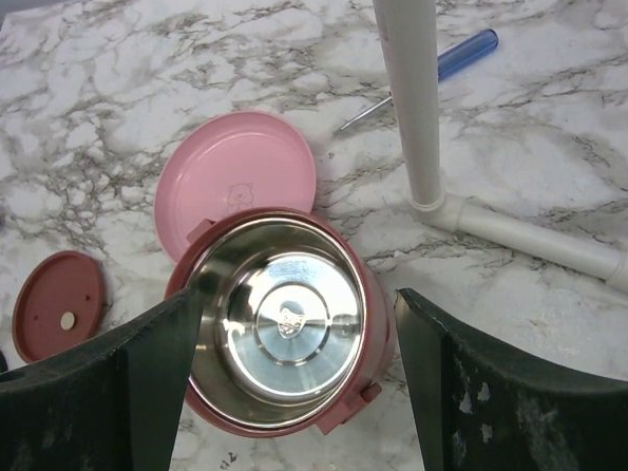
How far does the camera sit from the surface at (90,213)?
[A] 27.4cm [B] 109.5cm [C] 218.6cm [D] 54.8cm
D
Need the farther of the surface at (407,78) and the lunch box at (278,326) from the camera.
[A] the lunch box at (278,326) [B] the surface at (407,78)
A
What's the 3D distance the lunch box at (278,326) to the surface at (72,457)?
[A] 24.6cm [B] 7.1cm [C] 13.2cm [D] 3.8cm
A
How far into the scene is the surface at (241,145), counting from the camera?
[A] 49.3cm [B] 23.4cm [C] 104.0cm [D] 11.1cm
A
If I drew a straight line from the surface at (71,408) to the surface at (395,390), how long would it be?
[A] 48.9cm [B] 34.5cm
B
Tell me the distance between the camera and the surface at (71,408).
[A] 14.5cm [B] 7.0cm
B
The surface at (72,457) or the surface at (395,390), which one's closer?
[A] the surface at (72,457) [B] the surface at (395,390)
A
